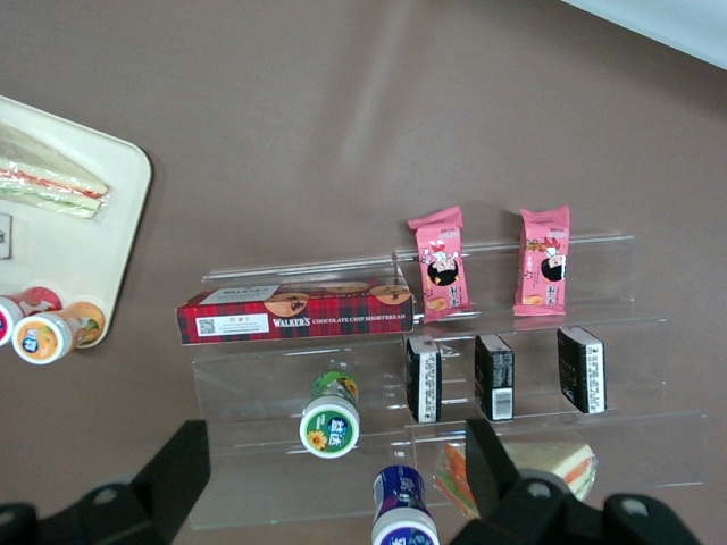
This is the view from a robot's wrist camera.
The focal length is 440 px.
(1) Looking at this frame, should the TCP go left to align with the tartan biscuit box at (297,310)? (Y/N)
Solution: Y
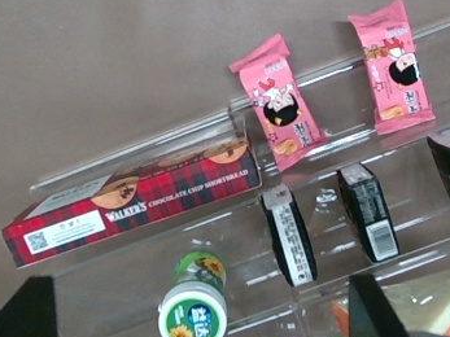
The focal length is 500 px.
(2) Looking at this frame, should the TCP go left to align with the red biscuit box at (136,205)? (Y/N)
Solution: Y
